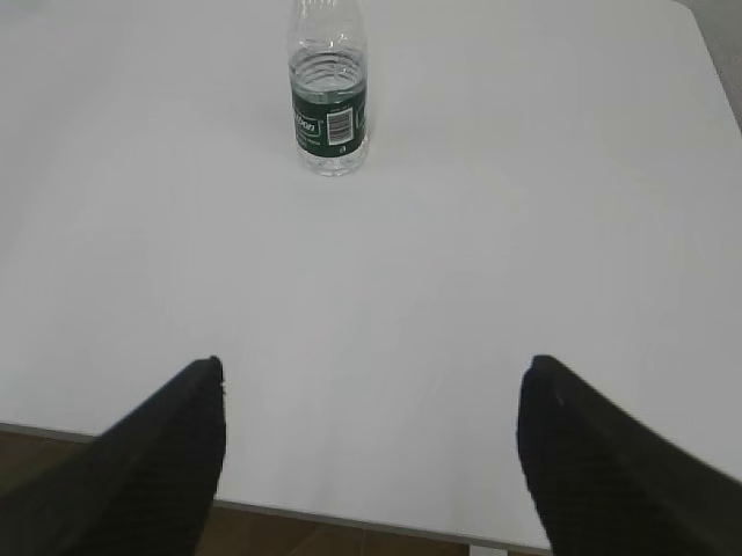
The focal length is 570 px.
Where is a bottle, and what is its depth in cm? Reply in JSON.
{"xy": [326, 31], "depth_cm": 38.0}
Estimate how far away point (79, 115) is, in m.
0.502
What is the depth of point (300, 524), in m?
0.312
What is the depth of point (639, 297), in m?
0.399
